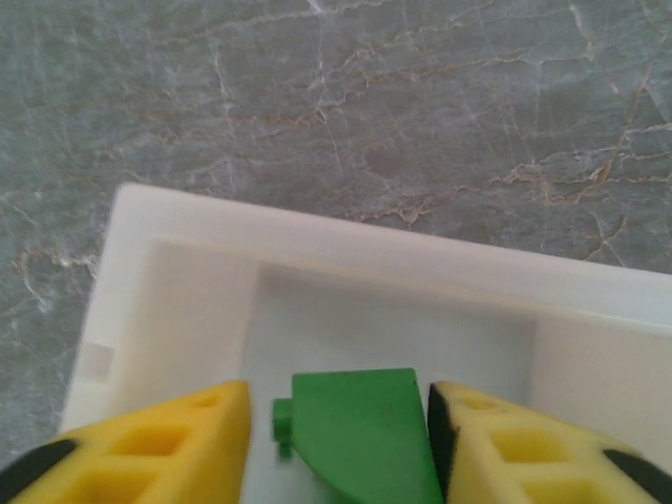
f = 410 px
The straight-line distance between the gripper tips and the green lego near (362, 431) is 0.8 cm.
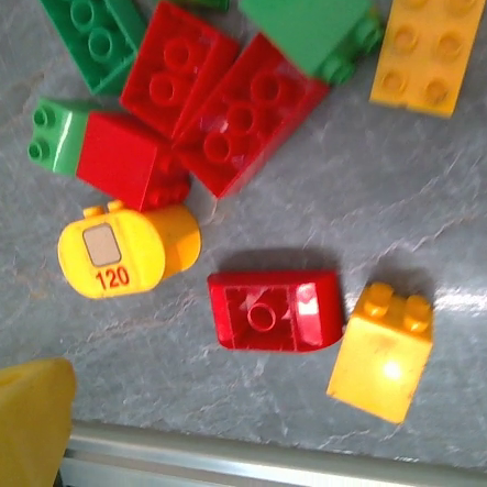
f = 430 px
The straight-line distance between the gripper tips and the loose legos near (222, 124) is 11.9 cm.
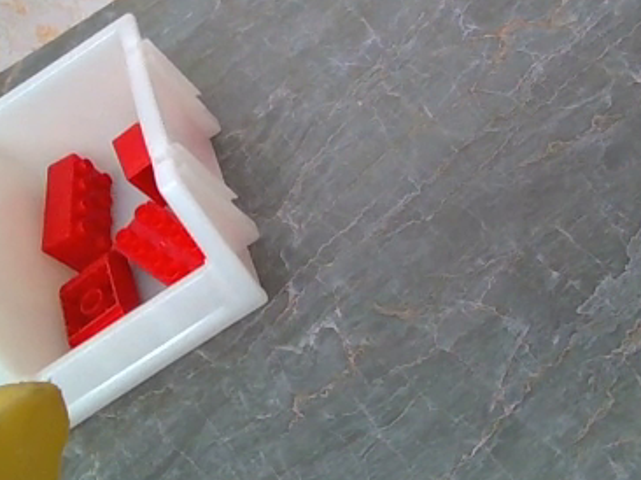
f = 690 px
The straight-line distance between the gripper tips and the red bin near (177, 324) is 24.7 cm.
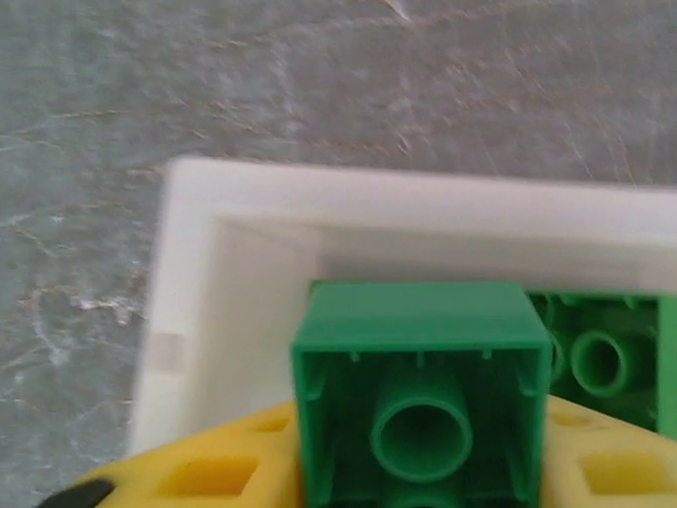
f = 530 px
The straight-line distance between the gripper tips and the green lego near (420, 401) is 3.1 cm.
